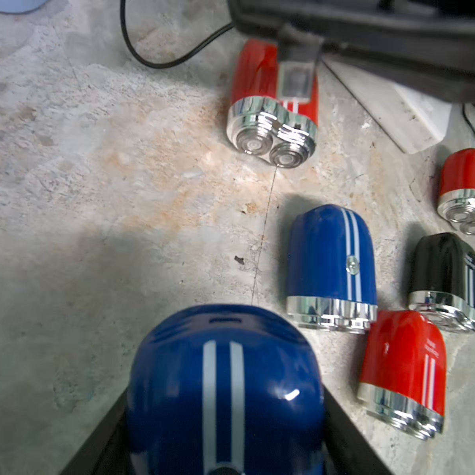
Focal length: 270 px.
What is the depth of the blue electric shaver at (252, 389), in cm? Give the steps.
Physical size ≈ 5.0 cm
Endpoints: (127, 389), (323, 389)
Apparent size = 323 - 127 = 196 px
Distance = focal length × physical size / apparent size = 270 × 5.0 / 196 = 6.9 cm
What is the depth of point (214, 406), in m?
0.060
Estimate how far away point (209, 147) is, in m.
0.158
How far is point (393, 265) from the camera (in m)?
0.214
